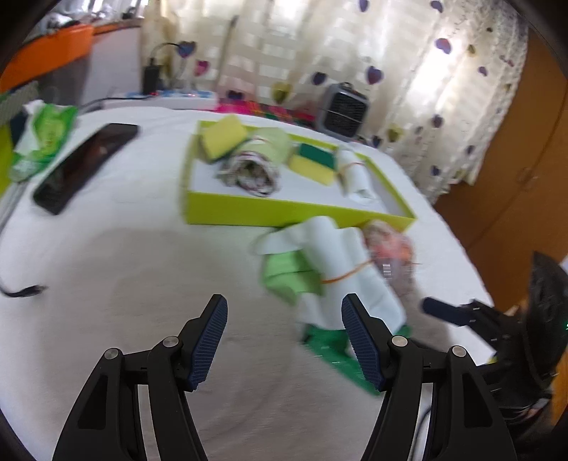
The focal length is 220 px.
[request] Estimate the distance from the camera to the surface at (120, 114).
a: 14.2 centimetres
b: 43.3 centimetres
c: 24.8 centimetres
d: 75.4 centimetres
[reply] c
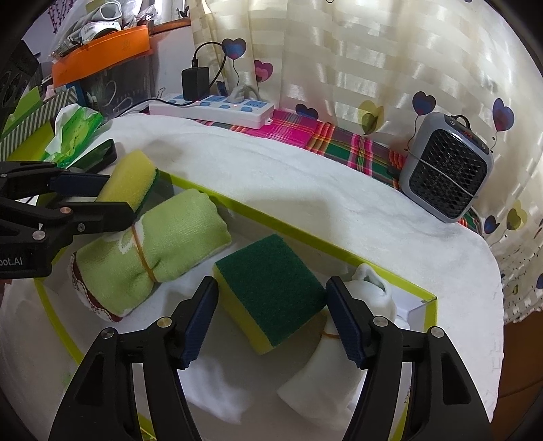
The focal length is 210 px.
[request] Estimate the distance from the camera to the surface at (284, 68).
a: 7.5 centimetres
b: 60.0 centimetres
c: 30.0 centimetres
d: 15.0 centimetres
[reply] c
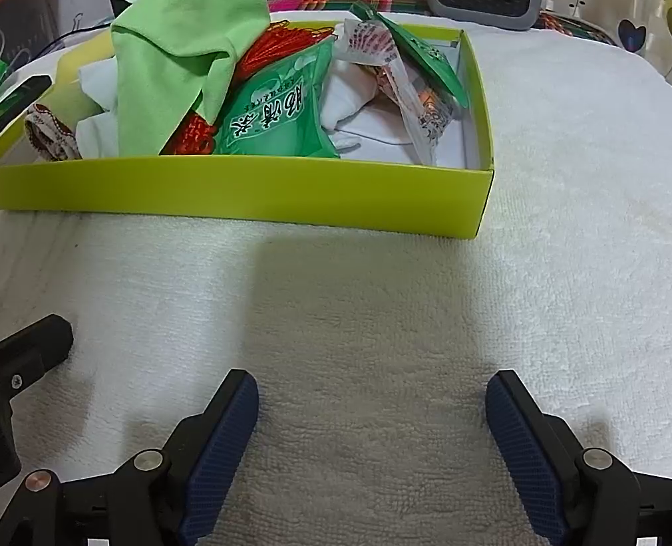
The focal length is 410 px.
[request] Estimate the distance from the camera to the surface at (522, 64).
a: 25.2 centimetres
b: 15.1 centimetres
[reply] a
